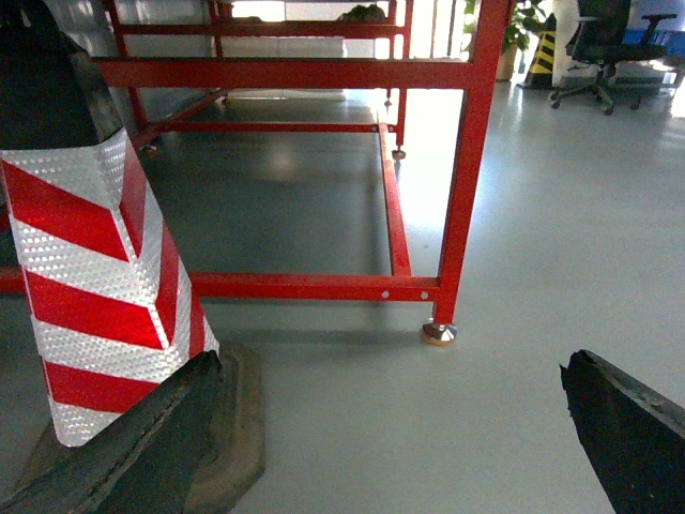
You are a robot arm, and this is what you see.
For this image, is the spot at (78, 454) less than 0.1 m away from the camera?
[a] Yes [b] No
a
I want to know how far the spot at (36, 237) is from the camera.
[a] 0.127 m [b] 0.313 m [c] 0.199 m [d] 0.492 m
d
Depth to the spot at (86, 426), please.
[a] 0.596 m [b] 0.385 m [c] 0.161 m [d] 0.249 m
a
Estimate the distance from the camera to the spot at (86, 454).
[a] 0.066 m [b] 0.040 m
a
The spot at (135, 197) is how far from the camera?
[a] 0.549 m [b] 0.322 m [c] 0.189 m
a
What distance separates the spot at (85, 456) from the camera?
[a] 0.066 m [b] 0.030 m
a
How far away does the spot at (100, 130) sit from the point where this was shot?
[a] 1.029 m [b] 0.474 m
b
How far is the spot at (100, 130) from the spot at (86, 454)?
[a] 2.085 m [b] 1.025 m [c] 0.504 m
c
